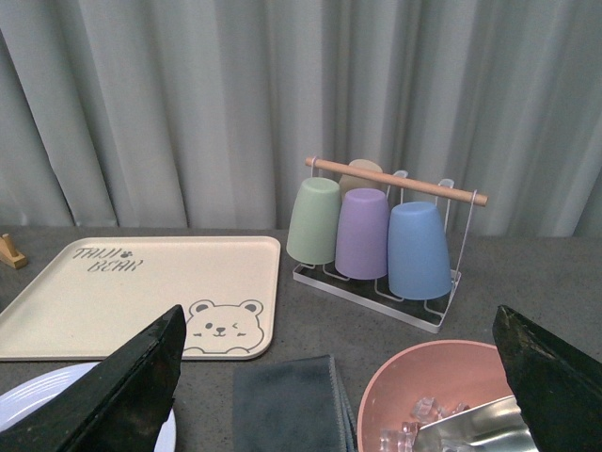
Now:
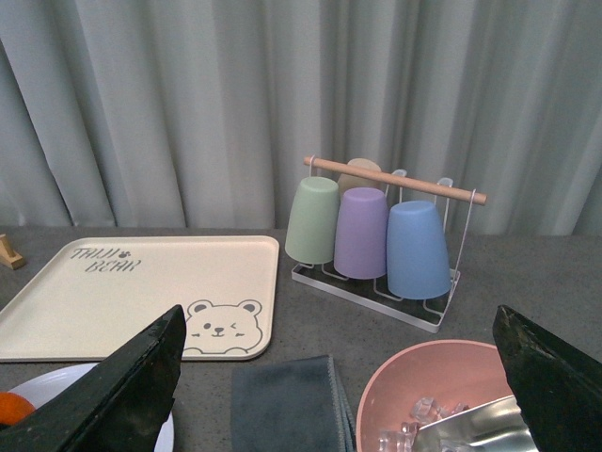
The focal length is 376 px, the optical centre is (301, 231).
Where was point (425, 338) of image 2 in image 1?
[426, 338]
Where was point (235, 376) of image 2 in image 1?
[237, 375]
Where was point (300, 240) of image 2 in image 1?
[301, 241]
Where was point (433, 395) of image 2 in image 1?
[433, 395]
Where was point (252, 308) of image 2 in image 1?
[254, 308]
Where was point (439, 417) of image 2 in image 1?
[440, 417]
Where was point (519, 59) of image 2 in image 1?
[520, 61]
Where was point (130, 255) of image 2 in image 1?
[132, 255]
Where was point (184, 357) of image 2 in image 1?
[185, 356]
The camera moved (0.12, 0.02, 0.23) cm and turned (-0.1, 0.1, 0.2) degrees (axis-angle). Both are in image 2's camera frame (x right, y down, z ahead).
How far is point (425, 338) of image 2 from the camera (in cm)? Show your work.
In image 1: (426, 338)
Lens distortion: small
With the camera's turn undone = (426, 338) rotated by (0.1, -0.1, -0.2) degrees = (426, 337)
Disparity in x = 426 - 425 = 1 px, too small to triangulate
Depth by eye ≈ 48.0 cm
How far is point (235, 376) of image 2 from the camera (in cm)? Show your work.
In image 1: (237, 375)
Lens distortion: small
With the camera's turn undone = (237, 375) rotated by (0.1, -0.1, -0.2) degrees = (237, 375)
Disparity in x = 237 - 235 = 2 px, too small to triangulate
Depth by eye ≈ 42.3 cm
